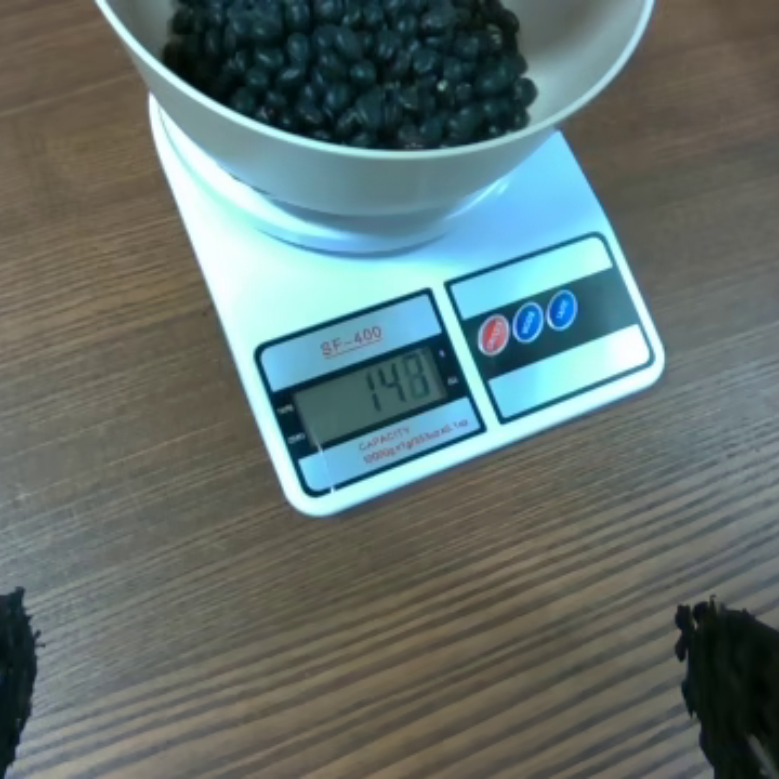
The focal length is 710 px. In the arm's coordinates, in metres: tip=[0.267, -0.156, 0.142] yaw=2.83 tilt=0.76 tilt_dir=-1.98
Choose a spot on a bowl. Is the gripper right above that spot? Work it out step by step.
Bowl: at (329, 195)
Where the gripper would land: (329, 619)
Offset right in the picture ≈ -0.006 m
Offset up in the picture ≈ 0.115 m
Picture right, in the arm's axes = (cos(yaw), sin(yaw)) = (cos(2.83), sin(2.83)) = (-0.952, 0.307)
Picture up, in the arm's axes = (-sin(yaw), cos(yaw)) = (-0.307, -0.952)
Move = offset right × picture right + offset up × picture up = -0.006 × (-0.952, 0.307) + 0.115 × (-0.307, -0.952) = (-0.030, -0.111) m
Target = tip + move = (0.267, -0.156) + (-0.030, -0.111) = (0.237, -0.267) m
Distance to move = √((-0.030)² + (-0.111)²) = 0.115 m
Lined up (within 0.02 m)? 0.115 ≥ 0.02, so no
